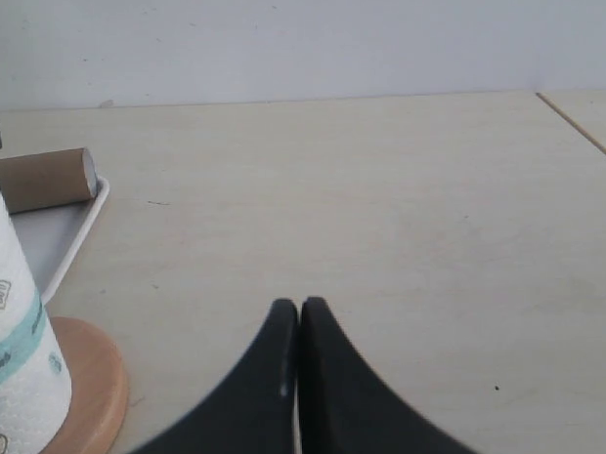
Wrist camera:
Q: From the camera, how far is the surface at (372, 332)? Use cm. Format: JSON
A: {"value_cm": 33}
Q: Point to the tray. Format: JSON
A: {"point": [75, 235]}
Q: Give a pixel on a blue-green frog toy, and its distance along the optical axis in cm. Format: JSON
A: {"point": null, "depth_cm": null}
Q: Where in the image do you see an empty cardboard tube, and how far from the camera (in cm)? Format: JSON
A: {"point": [46, 179], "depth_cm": 43}
